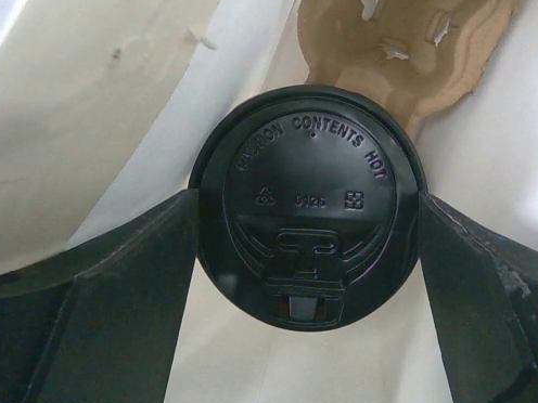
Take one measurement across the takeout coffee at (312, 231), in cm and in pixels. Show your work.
Actual span: about 8.3 cm
Edge pixels: (299, 86), (322, 329)
Span in pixels = sqrt((322 - 299)^2 + (329 - 86)^2) = 244 px
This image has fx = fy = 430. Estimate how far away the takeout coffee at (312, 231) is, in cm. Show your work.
Distance = focal length * actual span / span in pixels = 430 * 8.3 / 244 = 14.6 cm
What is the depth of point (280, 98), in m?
0.145
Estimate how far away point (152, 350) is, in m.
0.102
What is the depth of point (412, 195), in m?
0.142
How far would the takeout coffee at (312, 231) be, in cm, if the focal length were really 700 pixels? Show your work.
Distance = focal length * actual span / span in pixels = 700 * 8.3 / 244 = 23.8 cm
